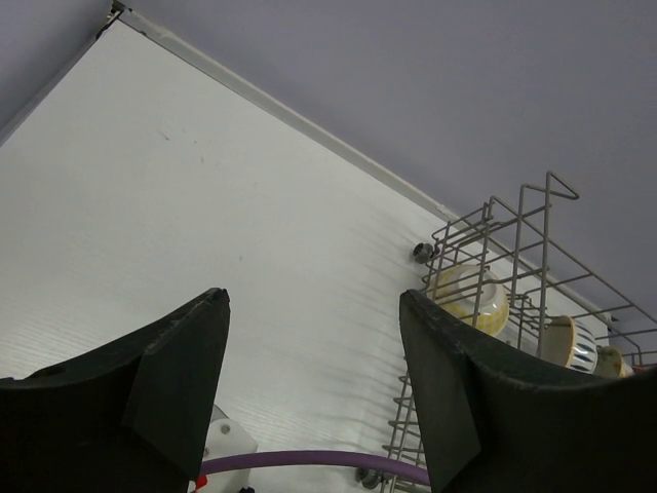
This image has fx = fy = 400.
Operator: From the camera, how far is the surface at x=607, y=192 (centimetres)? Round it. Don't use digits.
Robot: sixty-three centimetres
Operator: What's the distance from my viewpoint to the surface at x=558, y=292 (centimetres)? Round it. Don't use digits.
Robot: eighty-two centimetres
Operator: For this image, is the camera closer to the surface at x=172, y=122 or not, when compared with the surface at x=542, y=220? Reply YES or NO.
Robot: YES
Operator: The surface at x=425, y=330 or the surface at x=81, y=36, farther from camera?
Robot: the surface at x=81, y=36
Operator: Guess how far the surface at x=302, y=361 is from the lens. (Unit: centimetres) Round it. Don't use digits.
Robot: fifty-one centimetres
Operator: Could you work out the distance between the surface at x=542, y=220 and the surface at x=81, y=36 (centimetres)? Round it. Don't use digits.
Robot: seventy-seven centimetres
